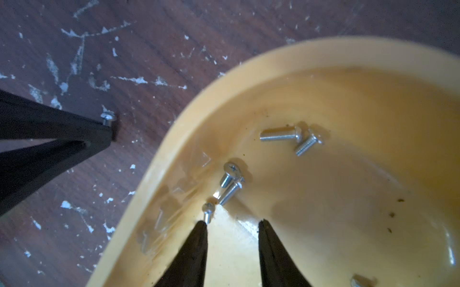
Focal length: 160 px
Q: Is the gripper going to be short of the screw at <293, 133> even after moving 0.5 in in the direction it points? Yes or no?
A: yes
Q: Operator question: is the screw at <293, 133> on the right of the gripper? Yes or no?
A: yes
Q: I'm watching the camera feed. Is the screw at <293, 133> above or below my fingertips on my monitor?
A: above
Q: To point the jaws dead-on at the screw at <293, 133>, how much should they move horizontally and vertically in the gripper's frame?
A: right by 1.5 in; up by 1.9 in
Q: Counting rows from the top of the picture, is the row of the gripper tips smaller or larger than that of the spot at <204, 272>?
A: smaller
